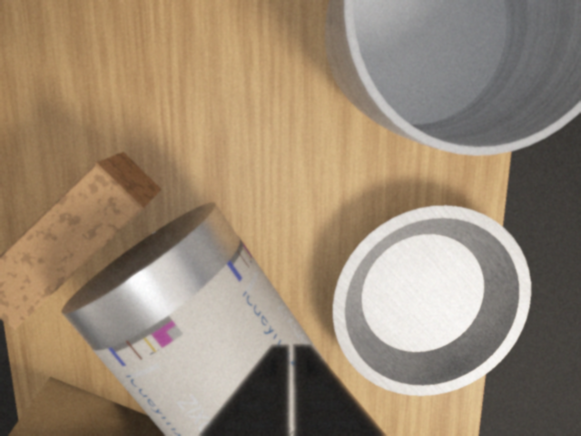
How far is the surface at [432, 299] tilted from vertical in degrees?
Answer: 90°.
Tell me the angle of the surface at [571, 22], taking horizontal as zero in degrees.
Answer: 87°.
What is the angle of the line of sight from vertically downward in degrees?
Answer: 15°.
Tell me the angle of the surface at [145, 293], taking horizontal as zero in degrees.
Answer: 7°.
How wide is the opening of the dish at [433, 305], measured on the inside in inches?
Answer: 3.0 inches.
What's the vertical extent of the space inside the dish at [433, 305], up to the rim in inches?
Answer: 0.4 inches.
